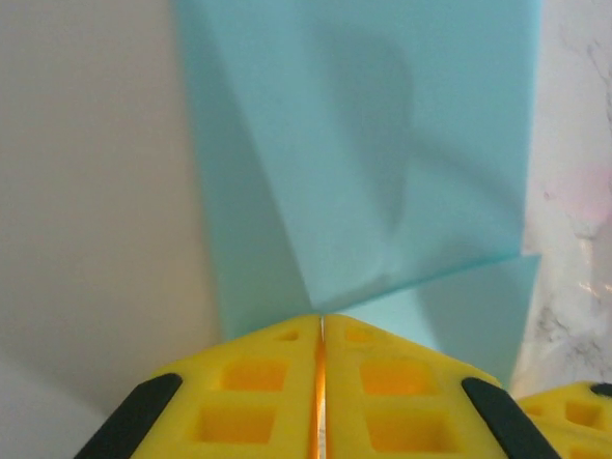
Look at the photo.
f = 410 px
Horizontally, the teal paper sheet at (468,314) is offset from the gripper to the right.
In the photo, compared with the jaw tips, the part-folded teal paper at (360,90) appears higher.
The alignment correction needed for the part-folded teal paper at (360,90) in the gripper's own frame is 0.8 cm to the right and 5.1 cm up.
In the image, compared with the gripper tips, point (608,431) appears lower.
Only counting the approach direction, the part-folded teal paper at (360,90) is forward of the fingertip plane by 2.2 cm.
